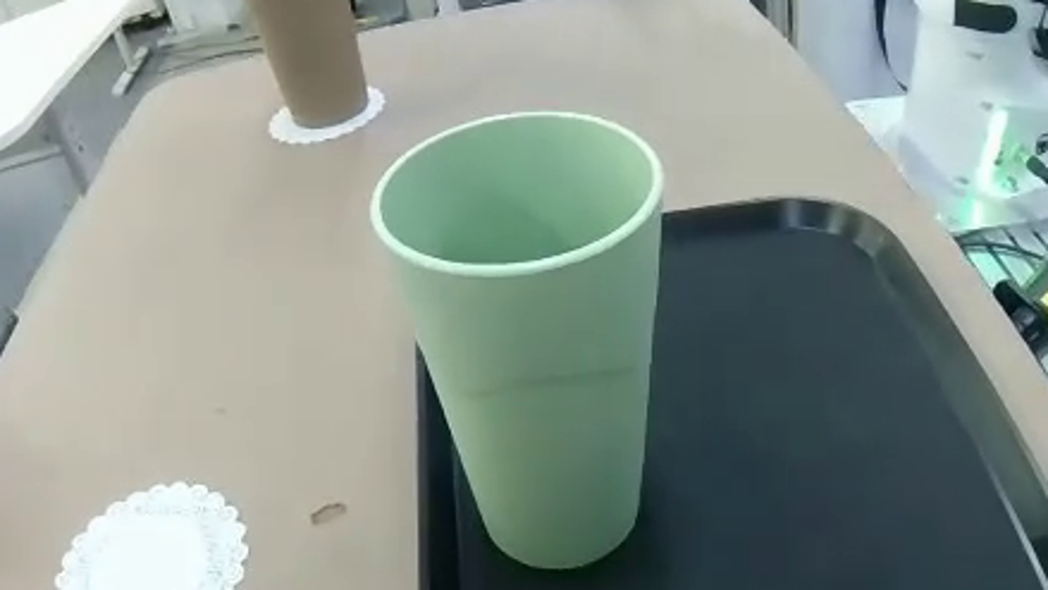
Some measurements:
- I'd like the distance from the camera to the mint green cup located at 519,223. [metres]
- around 0.300 metres
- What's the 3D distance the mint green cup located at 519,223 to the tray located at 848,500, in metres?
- around 0.180 metres
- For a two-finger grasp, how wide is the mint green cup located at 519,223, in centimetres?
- around 7.3 centimetres
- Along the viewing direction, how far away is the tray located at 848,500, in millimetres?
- around 321 millimetres
